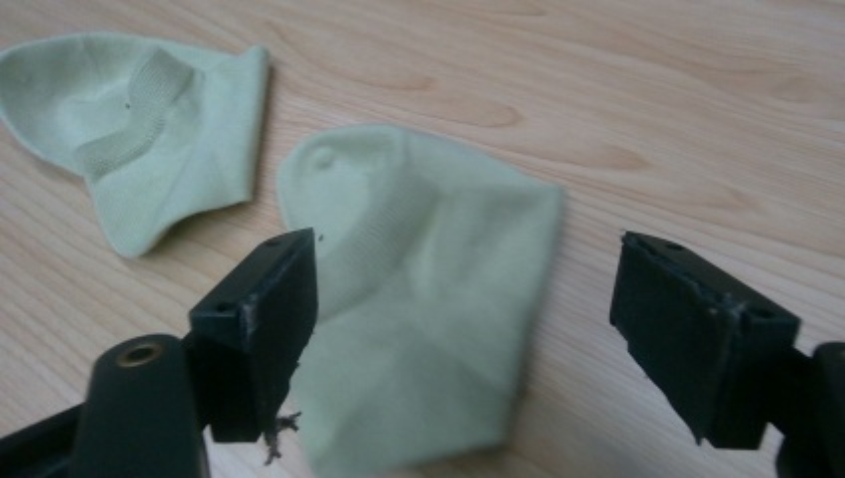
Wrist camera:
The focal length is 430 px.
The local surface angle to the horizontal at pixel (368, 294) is 1 deg.
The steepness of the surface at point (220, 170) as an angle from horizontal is 13 deg.
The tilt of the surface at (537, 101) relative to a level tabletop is 0 deg.
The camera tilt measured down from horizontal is 63 deg.
